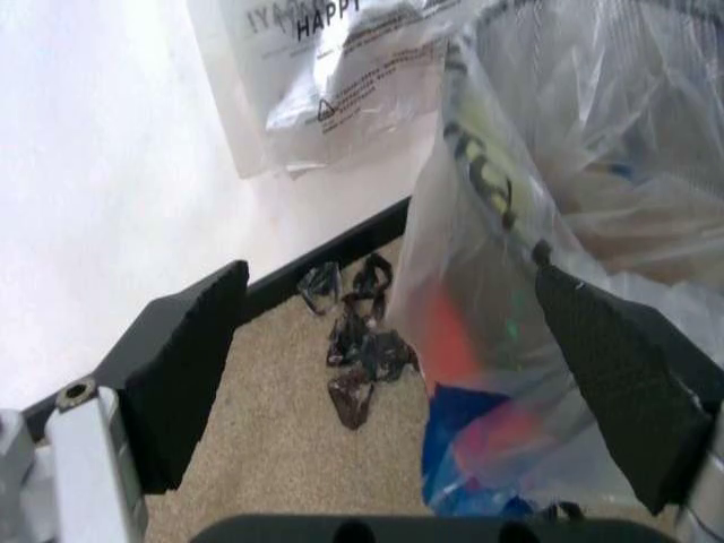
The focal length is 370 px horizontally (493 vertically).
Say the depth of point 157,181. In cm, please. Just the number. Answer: 40.4
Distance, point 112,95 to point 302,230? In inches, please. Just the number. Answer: 9.9
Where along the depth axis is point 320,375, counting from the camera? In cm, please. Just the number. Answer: 50.6
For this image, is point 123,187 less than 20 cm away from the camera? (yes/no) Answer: No
